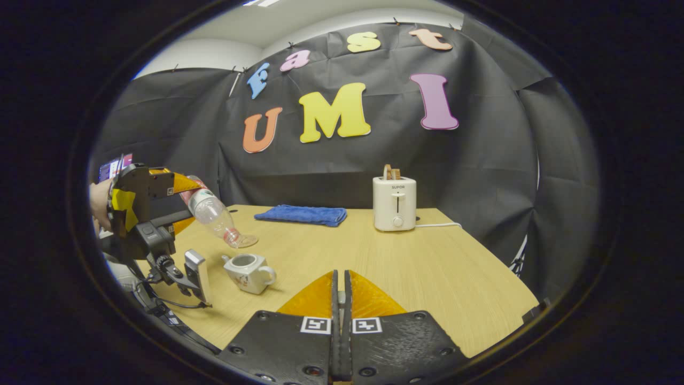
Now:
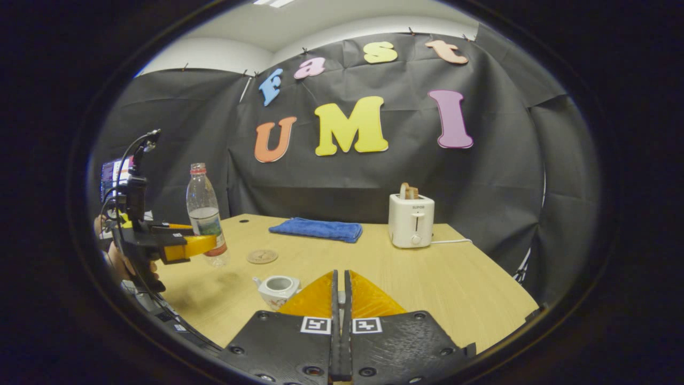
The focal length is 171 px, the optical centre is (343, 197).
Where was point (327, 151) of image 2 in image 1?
[311, 138]
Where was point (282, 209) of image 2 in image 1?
[270, 197]
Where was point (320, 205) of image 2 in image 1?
[306, 191]
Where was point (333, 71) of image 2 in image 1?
[317, 62]
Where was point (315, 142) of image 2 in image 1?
[300, 130]
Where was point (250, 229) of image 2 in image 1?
[238, 218]
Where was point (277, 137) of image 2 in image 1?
[263, 127]
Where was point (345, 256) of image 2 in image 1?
[326, 240]
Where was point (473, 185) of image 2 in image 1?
[461, 168]
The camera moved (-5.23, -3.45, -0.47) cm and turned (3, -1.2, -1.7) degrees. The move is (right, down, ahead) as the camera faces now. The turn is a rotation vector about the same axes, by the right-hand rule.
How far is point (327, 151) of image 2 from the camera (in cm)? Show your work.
In image 1: (311, 138)
Lens distortion: too large to triangulate
Estimated depth ≈ 80.4 cm
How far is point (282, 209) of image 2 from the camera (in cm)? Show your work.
In image 1: (270, 197)
Lens distortion: small
With the camera's turn undone = (270, 197) rotated by (-3, 1.2, 1.7) degrees = (274, 204)
Parallax in x = 274 − 282 = -8 px, too small to triangulate
Estimated depth ≈ 91.3 cm
